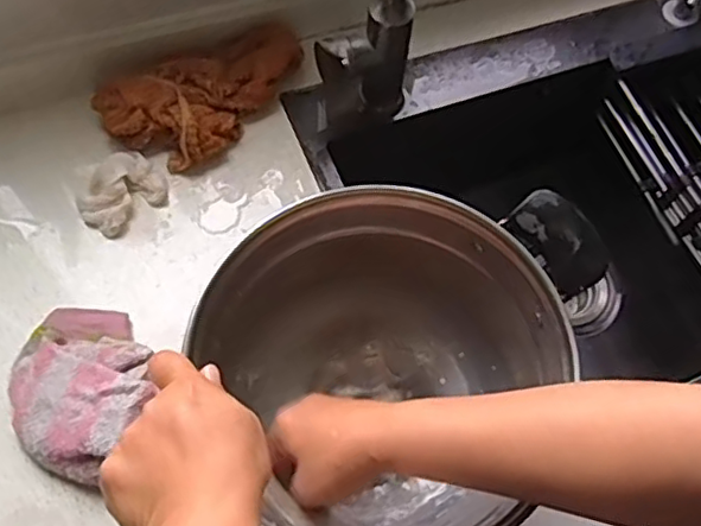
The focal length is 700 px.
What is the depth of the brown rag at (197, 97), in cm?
69.2
